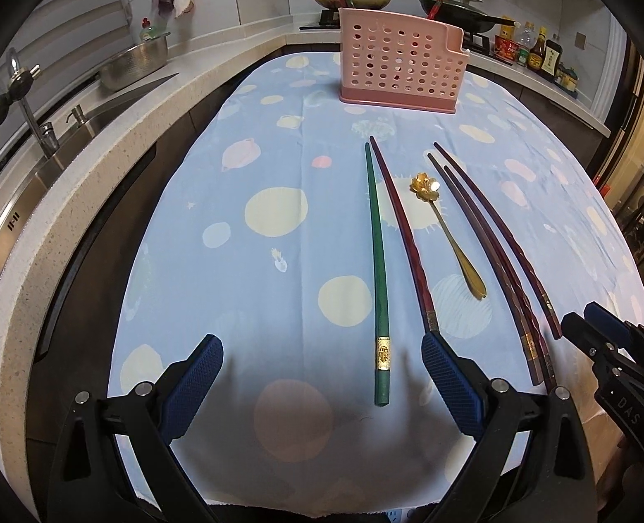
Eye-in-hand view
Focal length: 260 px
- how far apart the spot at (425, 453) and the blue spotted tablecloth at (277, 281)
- The distance is about 143 millimeters.
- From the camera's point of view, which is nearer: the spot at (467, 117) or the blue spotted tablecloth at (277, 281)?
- Closer: the blue spotted tablecloth at (277, 281)
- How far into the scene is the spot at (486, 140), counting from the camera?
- About 268 millimeters.
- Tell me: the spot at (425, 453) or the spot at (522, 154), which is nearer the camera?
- the spot at (425, 453)
